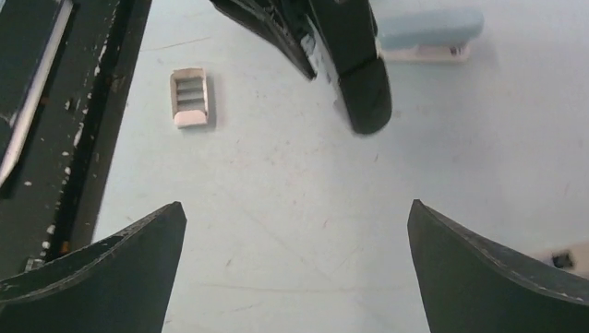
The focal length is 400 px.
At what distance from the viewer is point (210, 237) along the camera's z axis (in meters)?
0.336

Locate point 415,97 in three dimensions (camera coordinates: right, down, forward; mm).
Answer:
(125, -71, 410)

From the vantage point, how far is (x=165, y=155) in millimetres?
367

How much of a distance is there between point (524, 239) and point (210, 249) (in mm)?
276

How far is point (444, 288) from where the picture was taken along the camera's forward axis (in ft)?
0.372

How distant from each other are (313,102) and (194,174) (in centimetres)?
13.6

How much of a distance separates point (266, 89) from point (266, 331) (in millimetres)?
228

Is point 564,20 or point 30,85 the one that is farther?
point 564,20

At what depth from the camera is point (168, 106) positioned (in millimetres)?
389

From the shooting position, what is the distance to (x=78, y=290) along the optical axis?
0.078 meters

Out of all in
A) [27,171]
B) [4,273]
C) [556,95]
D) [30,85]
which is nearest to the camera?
[4,273]

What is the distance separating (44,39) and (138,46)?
9.4cm

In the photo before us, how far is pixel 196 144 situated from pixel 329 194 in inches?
5.18

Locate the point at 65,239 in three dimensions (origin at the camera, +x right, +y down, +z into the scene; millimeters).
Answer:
(-193, 61, 334)

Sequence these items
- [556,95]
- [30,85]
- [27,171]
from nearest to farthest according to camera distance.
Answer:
[27,171], [30,85], [556,95]

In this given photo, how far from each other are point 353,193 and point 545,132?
0.702 ft

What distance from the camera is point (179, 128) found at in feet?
1.243

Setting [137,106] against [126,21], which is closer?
[137,106]

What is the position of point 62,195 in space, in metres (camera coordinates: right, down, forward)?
(-0.200, 0.025, 0.343)

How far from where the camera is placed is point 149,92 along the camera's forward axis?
0.395m

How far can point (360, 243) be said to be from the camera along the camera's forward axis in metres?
0.340

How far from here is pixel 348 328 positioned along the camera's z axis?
12.19 inches

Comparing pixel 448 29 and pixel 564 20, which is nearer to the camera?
pixel 448 29
